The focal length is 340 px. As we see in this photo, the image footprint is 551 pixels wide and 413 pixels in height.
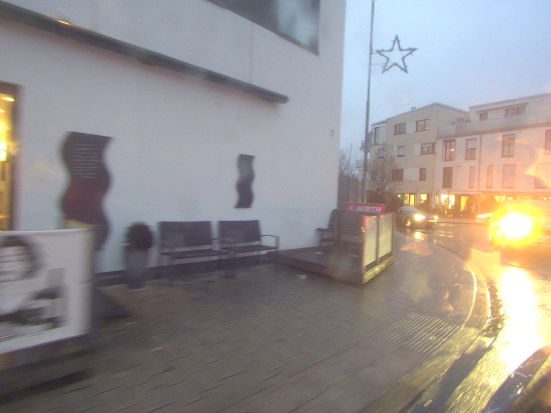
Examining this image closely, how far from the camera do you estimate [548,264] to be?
8772mm

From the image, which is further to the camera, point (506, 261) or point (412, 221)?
point (412, 221)

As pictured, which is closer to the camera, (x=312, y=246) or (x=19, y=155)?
(x=19, y=155)

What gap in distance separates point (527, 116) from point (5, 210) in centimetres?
4494

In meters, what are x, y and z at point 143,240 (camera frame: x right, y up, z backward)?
(-1.88, -0.47, -4.73)

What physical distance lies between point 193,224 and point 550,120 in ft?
137

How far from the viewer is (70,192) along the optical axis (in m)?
4.41

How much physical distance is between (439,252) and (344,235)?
8.38 feet

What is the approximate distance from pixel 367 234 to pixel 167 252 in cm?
339

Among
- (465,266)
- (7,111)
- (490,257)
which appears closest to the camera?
(7,111)

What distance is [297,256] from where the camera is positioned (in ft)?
24.7

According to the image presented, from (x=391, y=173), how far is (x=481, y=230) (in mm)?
31554

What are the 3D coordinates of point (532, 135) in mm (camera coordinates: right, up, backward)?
(25753, 6865, -36532)

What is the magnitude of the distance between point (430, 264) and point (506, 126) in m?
38.6

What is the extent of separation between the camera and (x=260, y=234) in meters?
6.87

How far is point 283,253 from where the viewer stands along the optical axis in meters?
7.02

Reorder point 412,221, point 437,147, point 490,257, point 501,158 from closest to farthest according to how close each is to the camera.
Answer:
point 490,257
point 412,221
point 501,158
point 437,147

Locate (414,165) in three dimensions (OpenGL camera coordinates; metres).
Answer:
(18.19, 5.22, -46.66)

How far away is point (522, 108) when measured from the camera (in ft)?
127

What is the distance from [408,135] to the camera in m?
47.4

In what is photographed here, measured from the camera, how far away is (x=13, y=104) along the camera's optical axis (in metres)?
3.94

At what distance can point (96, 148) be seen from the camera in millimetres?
4607

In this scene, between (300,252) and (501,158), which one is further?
(501,158)
